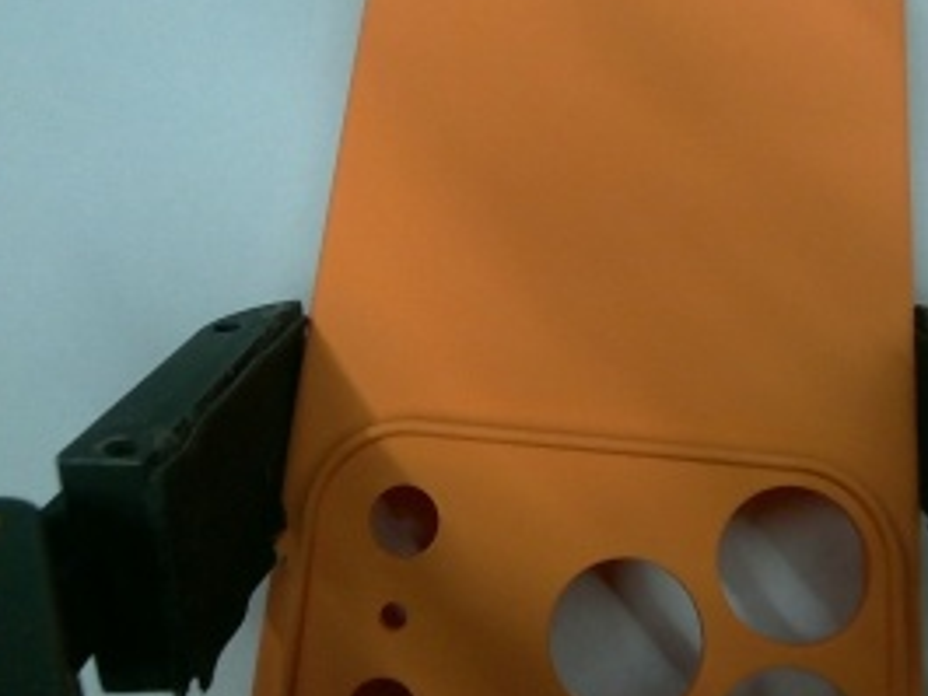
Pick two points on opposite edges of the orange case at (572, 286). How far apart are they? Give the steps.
Physical size: about 6.5 cm
Edges: (320, 286), (908, 286)
Apparent size = 908 - 320 = 588 px
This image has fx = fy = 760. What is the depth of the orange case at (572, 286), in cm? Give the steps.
Depth = focal length * physical size / apparent size = 760 * 6.5 / 588 = 8.4 cm
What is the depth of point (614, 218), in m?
0.085
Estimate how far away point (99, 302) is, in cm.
10.7
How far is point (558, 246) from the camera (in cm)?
8.4
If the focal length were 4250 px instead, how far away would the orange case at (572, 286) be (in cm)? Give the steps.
Depth = focal length * physical size / apparent size = 4250 * 6.5 / 588 = 47.0 cm
